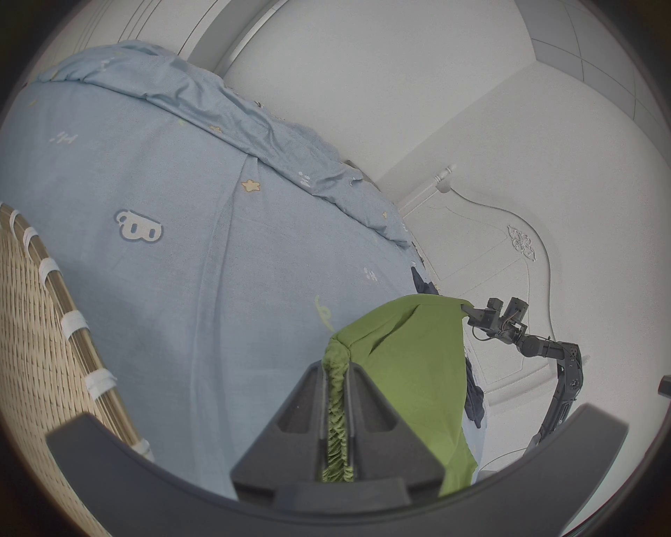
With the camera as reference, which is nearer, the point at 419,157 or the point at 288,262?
the point at 288,262

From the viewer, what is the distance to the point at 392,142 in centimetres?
133.2

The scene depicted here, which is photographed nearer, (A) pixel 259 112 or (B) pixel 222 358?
(B) pixel 222 358

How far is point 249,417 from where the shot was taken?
0.107 metres

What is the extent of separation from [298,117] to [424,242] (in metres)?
1.234

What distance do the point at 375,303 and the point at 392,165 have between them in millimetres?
1629

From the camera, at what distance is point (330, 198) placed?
1.549 feet

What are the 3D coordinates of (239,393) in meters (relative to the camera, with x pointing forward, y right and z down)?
(0.114, -0.075, 0.097)

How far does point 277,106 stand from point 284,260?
134.2 centimetres

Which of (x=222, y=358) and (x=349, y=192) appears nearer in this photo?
(x=222, y=358)

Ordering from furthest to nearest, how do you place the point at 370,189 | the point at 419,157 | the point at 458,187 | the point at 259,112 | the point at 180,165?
the point at 419,157 → the point at 458,187 → the point at 370,189 → the point at 259,112 → the point at 180,165

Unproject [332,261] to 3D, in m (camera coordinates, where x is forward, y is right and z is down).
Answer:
(0.324, -0.004, -0.013)

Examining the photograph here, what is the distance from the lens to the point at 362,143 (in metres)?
1.300

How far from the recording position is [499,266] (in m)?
0.741

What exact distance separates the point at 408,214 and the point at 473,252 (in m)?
0.540

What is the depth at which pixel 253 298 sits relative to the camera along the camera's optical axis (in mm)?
173

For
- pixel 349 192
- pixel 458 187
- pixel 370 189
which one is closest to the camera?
pixel 349 192

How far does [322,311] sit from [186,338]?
6.23 inches

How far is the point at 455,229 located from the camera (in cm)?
96.6

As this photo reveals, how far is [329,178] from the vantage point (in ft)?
1.545

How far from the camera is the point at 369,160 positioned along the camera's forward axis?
1446 millimetres

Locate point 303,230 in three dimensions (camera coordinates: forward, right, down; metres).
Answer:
(0.309, -0.055, -0.067)

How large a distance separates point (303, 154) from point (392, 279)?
41.1 cm
